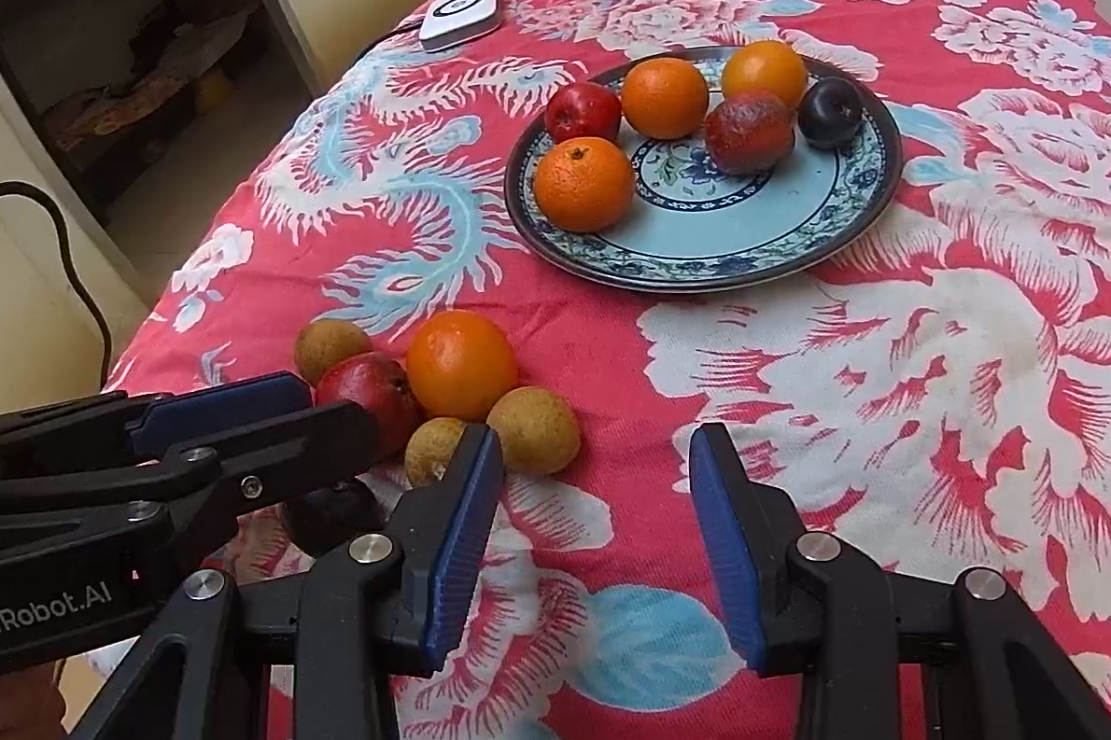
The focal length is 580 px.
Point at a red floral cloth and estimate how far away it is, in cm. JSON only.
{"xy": [1061, 373], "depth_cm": 12.4}
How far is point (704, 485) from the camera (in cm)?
10.4
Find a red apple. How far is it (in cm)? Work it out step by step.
Location: (584, 108)
Endpoints: (545, 113), (620, 109)
Span in the image = √((620 - 545)² + (113 - 109)²) = 75 px
Real span ≈ 3.0 cm
Distance from the camera = focal length × real span / span in the image = 580 × 3.0 / 75 = 23.2 cm
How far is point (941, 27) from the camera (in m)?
0.261
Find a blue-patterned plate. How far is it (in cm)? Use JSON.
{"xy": [698, 230], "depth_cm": 18.9}
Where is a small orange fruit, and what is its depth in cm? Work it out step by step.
Location: (662, 95)
Endpoints: (621, 98), (709, 98)
Span in the image = 709 - 621 = 88 px
Real span ≈ 3.4 cm
Distance from the camera = focal length × real span / span in the image = 580 × 3.4 / 88 = 22.4 cm
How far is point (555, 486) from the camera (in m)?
0.144
